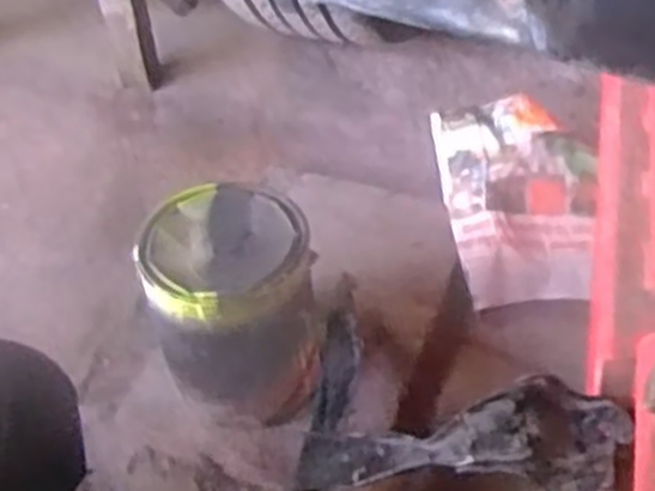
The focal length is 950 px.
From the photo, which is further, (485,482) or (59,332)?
(59,332)

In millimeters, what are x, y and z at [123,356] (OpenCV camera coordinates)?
(-232, 126, 1070)

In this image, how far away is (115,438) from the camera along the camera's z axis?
39.36 inches

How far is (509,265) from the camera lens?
3.570 ft

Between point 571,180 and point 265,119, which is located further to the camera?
point 265,119

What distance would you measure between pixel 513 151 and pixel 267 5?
0.390m

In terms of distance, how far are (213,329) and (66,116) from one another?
614 millimetres

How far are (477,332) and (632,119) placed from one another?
27.9 centimetres

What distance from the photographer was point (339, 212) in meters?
1.194

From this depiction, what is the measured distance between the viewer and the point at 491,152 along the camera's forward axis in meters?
1.139

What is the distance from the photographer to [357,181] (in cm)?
125.5

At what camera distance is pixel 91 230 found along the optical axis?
1.224m

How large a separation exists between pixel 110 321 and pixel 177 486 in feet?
0.802

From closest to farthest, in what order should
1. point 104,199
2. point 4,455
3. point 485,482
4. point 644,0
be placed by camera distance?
point 644,0 → point 4,455 → point 485,482 → point 104,199

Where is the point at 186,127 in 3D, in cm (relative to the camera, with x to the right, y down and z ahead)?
(-20.3, -16.9, 136.3)

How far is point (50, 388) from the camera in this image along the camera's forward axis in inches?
29.08

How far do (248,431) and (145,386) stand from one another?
0.139 meters

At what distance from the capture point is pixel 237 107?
4.527 feet

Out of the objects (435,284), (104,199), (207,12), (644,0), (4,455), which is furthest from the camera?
(207,12)

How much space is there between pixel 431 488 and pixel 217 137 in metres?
0.615

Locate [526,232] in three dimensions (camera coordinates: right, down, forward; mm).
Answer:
(228, -14, 1098)

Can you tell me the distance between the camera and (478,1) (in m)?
0.434

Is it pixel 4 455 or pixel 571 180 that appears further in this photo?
pixel 571 180
